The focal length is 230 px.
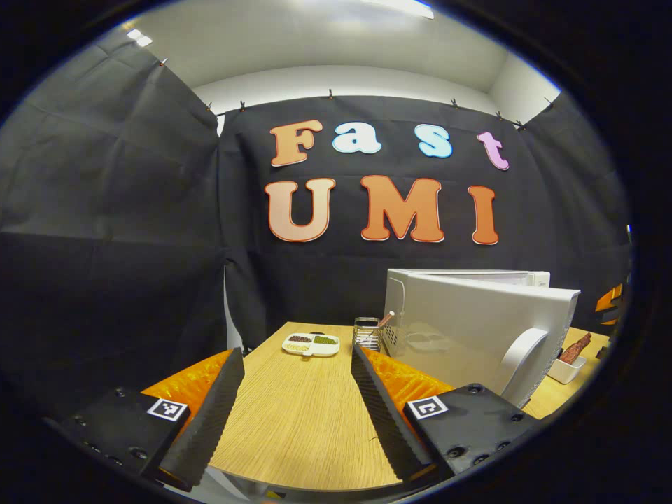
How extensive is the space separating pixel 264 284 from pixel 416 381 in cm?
97.9

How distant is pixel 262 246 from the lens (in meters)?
0.968

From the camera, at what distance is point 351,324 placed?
3.068ft

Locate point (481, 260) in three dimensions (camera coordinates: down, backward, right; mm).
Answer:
(37, -890, 693)

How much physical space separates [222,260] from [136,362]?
2.097ft

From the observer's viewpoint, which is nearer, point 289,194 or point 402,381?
point 402,381

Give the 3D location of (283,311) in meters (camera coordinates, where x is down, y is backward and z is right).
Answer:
(0.314, -0.974, -0.232)

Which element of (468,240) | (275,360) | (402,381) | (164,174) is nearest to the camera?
(402,381)

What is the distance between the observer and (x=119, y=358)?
0.317 metres

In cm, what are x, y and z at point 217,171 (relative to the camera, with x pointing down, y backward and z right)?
(-46.6, -93.8, -57.2)

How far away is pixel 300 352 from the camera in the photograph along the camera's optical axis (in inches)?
20.62

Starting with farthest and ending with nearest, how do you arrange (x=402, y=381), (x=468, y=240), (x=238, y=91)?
(x=238, y=91)
(x=468, y=240)
(x=402, y=381)

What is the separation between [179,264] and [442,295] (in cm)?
76.5

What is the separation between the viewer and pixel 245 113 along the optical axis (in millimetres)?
1026

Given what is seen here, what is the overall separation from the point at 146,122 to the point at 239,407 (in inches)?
37.76

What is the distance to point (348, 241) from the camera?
0.937m

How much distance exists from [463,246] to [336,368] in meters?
0.793

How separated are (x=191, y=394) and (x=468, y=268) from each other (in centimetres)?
106.7

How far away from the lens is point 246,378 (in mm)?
362

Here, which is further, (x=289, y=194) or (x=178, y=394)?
(x=289, y=194)

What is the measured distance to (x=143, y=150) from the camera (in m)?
0.446

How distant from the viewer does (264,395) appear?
1.023ft

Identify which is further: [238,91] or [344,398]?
[238,91]
